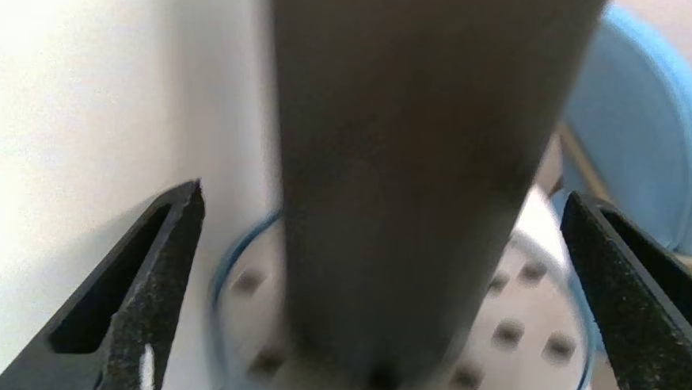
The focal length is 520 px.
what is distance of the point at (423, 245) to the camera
12.9 centimetres.
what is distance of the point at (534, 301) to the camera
19.9 centimetres.
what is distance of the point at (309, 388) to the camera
15.6 centimetres.
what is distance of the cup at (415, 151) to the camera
11.3 centimetres.
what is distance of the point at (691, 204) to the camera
59.8 centimetres.
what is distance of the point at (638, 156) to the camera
66.6 centimetres.
